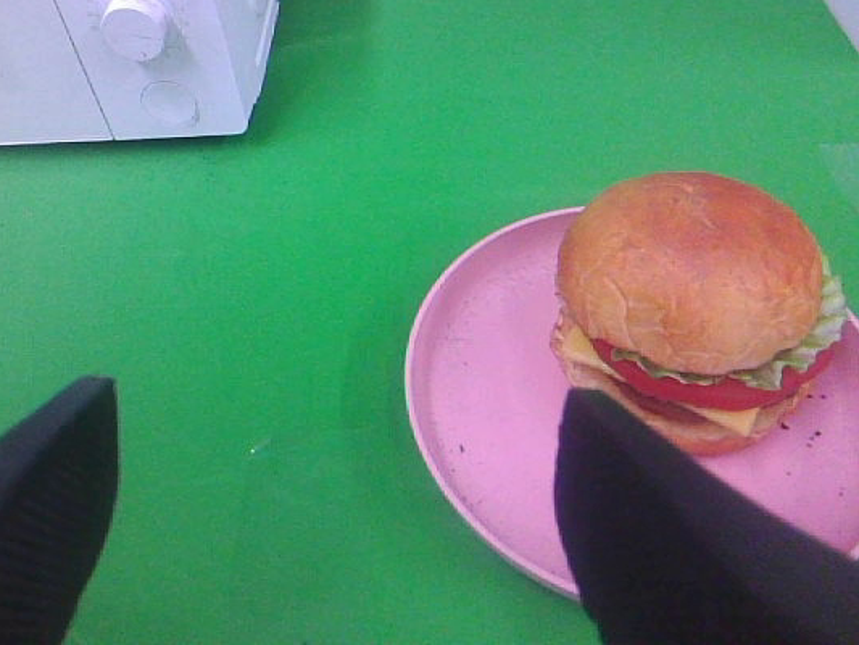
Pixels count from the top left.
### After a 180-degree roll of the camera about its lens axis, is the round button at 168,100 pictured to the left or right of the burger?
Right.

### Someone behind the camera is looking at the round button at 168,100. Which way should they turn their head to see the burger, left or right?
Right.

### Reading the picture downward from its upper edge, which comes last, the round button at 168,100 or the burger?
The burger.

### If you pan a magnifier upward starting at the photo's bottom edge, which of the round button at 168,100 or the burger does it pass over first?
The burger.

